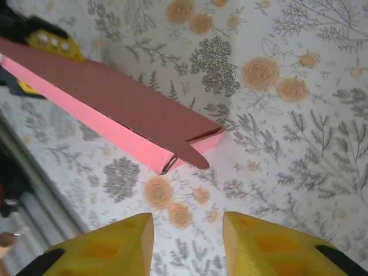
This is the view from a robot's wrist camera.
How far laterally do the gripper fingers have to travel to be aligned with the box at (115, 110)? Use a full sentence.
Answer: Taken left-right from the claw, the box at (115, 110) is located 2.0 inches to the left.
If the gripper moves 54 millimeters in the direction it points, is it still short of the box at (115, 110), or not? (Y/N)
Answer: Y.
